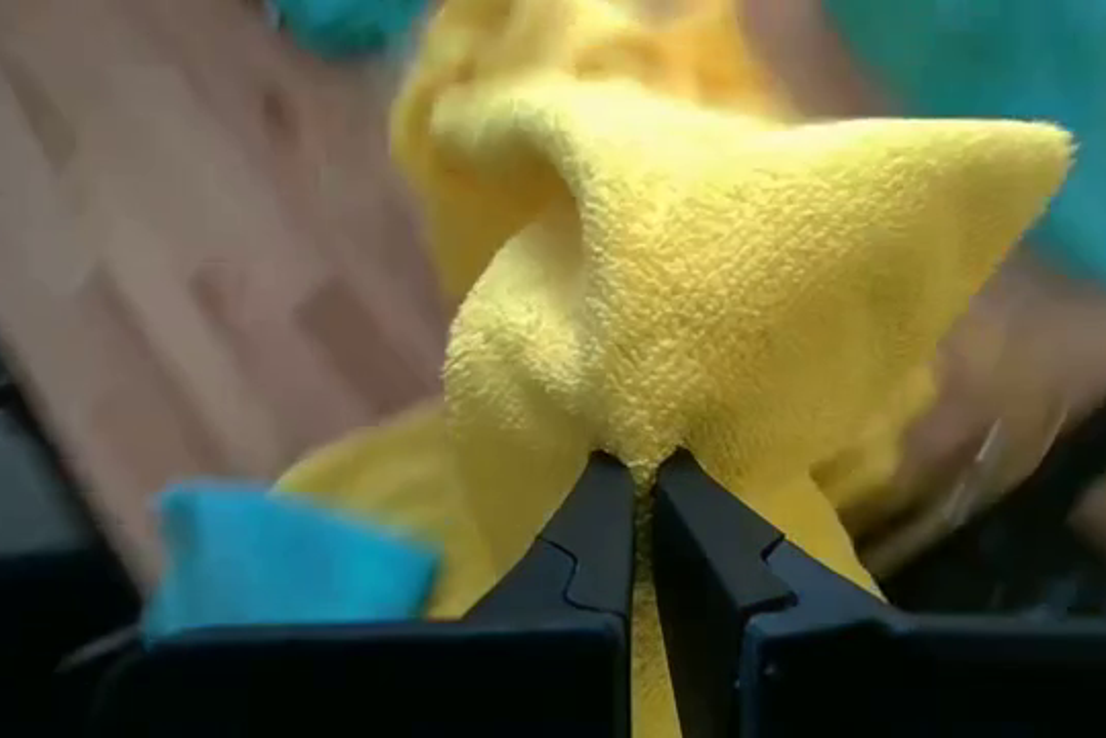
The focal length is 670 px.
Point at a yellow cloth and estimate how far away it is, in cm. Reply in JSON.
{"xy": [719, 263], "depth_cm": 10.6}
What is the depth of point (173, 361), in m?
0.406
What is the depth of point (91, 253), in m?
0.424
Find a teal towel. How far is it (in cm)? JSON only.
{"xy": [273, 562], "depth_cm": 33.3}
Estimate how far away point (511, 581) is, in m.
0.065
